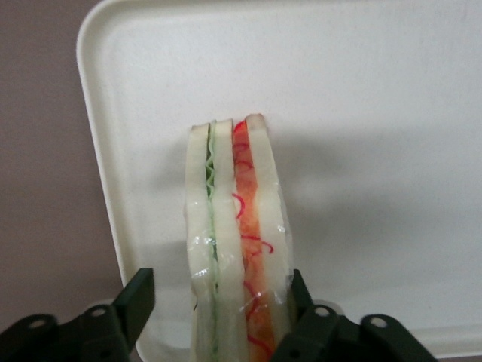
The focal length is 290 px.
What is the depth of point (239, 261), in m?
0.134
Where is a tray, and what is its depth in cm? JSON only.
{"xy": [376, 113], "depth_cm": 19.2}
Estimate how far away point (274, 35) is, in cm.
17.8
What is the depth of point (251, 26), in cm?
17.7
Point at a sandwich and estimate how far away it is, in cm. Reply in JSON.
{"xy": [218, 302], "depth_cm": 12.6}
